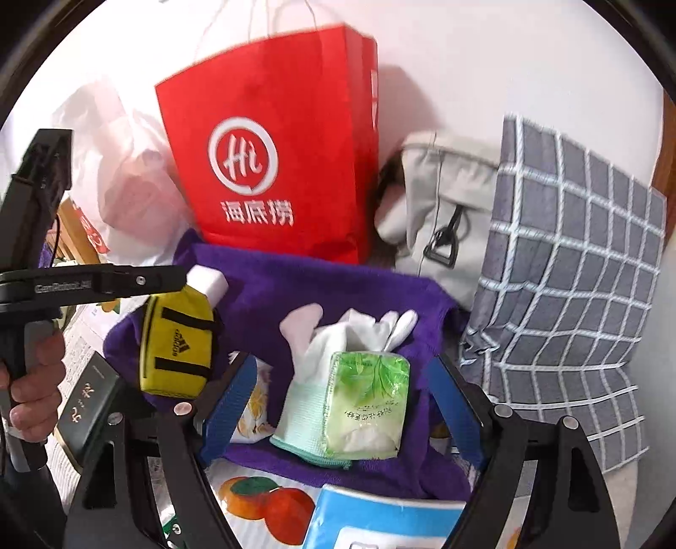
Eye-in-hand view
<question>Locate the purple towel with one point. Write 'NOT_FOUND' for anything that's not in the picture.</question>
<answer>(321, 292)</answer>
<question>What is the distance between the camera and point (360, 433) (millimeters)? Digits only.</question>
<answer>154</answer>
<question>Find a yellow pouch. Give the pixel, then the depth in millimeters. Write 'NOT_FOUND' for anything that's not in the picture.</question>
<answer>(178, 346), 201 mm</answer>
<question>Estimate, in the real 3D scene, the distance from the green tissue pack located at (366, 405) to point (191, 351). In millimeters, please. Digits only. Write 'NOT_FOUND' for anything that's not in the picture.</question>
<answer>167</answer>
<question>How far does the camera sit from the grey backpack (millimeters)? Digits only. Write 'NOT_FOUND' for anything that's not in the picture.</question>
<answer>230</answer>
